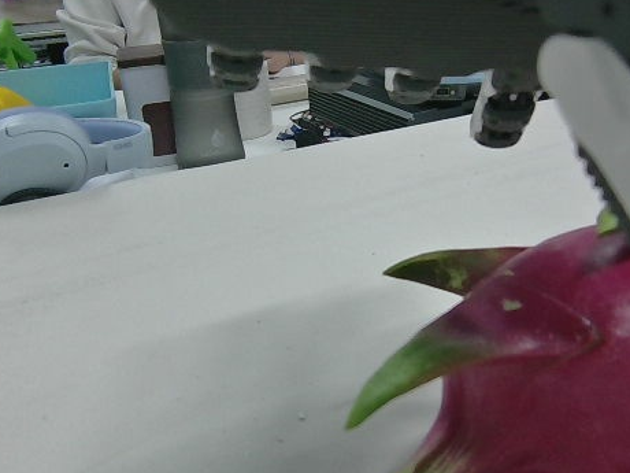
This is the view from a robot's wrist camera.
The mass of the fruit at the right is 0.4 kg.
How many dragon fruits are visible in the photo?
There is one dragon fruit visible.
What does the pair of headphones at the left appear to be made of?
Mostly plastic
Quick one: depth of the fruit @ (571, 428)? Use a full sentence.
The fruit @ (571, 428) appears at a camera distance of 0.160 m.
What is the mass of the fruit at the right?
0.4 kg
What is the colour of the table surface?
The table surface is white.
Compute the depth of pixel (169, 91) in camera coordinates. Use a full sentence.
Pixel (169, 91) lies at roughly 0.745 m from the camera.
